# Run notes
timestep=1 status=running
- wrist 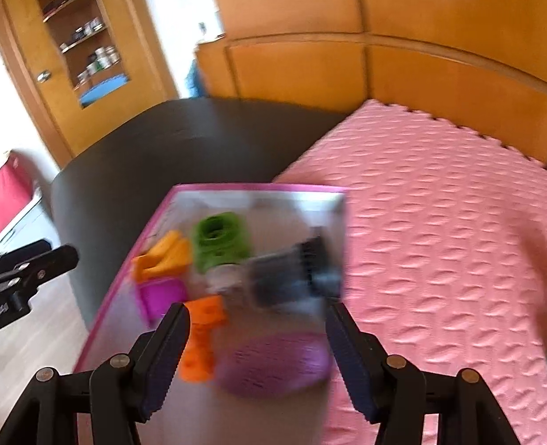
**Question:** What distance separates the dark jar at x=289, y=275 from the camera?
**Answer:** 17.3 cm

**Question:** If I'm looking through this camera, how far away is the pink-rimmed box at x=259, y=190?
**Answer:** 27.4 cm

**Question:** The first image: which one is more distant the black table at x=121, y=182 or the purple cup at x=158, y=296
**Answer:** the black table

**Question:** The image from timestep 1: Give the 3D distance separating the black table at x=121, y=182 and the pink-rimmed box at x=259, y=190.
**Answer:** 36.5 cm

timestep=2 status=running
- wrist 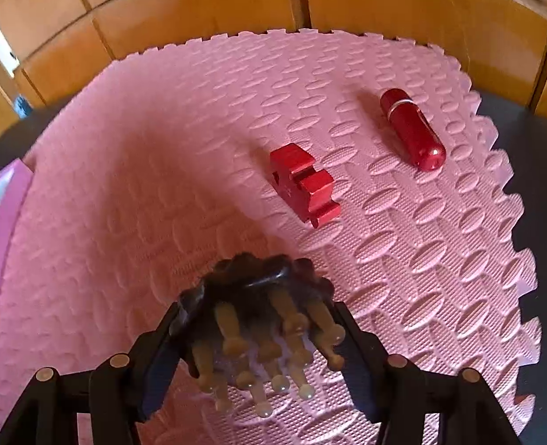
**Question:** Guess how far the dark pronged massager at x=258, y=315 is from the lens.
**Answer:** 8.0 cm

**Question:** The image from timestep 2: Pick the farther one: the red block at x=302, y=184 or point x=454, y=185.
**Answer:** point x=454, y=185

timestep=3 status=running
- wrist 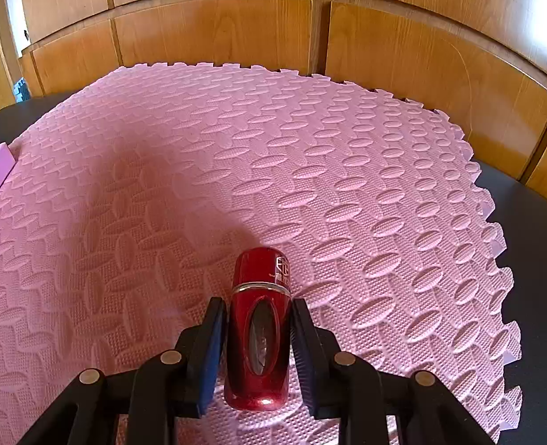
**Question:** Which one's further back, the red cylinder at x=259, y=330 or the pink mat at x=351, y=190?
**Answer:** the pink mat

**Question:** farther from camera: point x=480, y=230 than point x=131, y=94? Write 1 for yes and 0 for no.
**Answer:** 0

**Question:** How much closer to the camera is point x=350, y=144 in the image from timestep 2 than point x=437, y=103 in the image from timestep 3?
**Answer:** 13.2 cm

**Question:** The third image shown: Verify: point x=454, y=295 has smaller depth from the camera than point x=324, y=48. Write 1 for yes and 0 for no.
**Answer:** 1

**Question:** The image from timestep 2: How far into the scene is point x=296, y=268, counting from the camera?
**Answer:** 8.7 cm

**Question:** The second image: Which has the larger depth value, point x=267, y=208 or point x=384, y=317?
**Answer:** point x=267, y=208

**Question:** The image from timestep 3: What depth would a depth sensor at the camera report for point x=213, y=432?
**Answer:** 8.8 cm

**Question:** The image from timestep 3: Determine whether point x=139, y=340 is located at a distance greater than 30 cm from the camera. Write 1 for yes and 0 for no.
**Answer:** 0

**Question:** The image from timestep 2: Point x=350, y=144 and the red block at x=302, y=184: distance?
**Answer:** 7.9 cm

